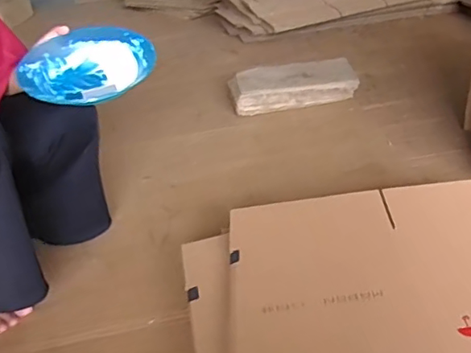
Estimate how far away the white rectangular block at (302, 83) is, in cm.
161.8
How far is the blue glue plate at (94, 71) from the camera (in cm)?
88.7
